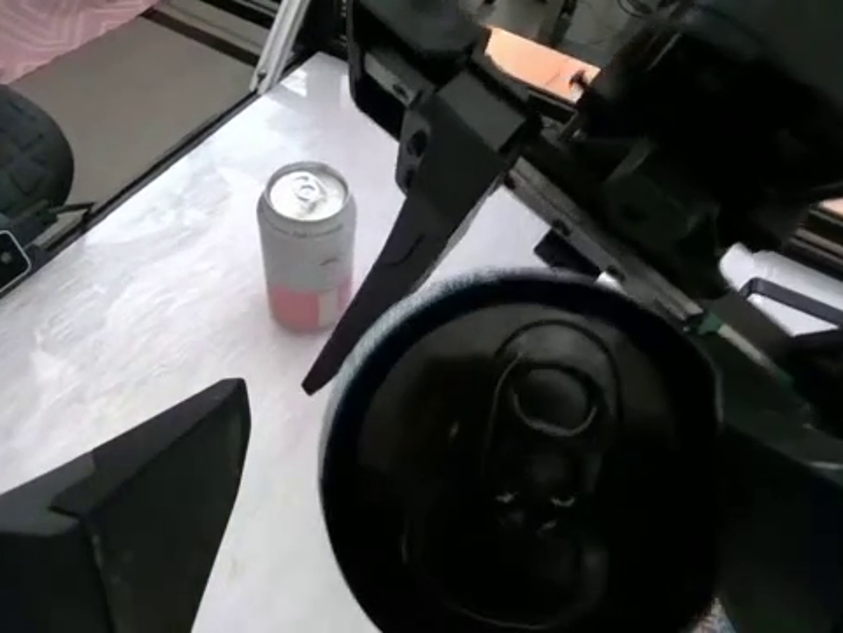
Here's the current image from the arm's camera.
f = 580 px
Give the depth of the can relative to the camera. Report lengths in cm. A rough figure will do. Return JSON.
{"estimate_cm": 36}
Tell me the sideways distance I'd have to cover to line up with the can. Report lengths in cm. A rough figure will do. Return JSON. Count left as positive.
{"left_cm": 6}
